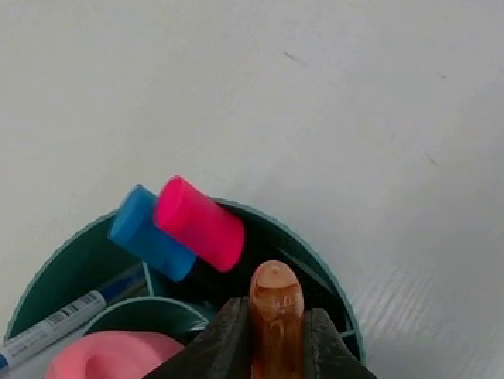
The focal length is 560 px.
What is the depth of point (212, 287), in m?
0.224
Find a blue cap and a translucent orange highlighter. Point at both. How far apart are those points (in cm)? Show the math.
Blue cap: pixel (133, 231), depth ≈ 20.6 cm
Translucent orange highlighter: pixel (277, 299), depth ≈ 12.7 cm
Offset across the image ≈ 6.0 cm
Depth offset = 20.6 - 12.7 = 7.9 cm
Distance = √(offset across the image² + depth offset²) = √(6.0² + 7.9²) = 9.9 cm
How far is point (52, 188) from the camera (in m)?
0.337
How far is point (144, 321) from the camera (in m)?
0.195
